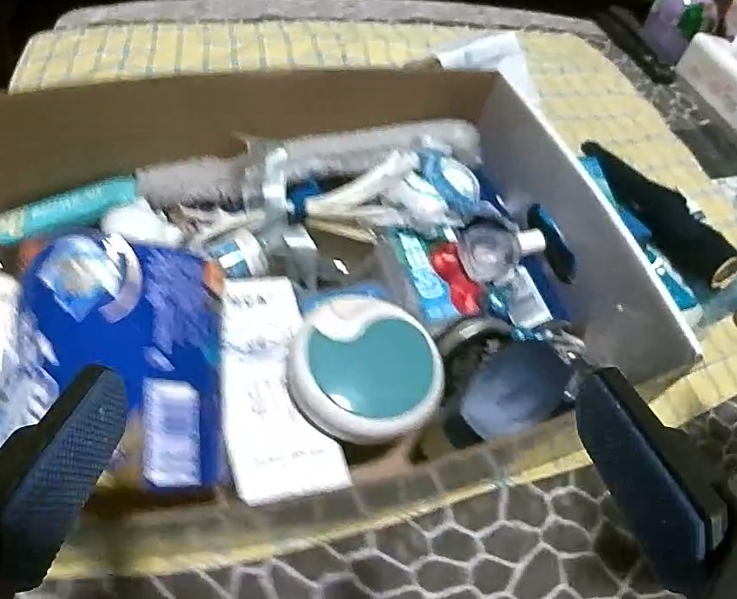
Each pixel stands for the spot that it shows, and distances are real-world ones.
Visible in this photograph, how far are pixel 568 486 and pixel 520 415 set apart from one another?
0.352ft

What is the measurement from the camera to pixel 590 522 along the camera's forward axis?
0.976 ft

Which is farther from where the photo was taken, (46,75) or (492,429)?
(46,75)

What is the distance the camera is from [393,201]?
332 millimetres

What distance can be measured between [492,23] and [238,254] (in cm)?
55.0

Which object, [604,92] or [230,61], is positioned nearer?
[230,61]

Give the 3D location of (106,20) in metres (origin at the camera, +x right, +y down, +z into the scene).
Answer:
(-0.302, -0.310, 0.504)

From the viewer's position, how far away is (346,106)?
348 mm

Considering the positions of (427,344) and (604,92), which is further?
(604,92)

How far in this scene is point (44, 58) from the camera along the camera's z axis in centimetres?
44.4

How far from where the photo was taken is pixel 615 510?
303 mm

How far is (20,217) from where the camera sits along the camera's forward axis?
31.2cm

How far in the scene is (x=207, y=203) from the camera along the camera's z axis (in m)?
0.348

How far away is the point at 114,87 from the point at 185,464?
0.748ft

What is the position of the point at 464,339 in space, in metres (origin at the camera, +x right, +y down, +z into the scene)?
(0.052, 0.022, 0.292)

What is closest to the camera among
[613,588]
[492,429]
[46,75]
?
[492,429]

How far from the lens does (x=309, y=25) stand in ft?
1.811

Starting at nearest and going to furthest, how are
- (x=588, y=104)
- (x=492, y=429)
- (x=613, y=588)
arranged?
(x=492, y=429)
(x=613, y=588)
(x=588, y=104)

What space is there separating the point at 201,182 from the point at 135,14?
0.343 meters

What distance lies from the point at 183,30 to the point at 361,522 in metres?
0.510

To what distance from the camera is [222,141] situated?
0.339 m

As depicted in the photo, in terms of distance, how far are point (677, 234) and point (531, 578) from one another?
0.948 ft

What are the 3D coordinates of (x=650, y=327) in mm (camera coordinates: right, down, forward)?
(156, 20, 271)
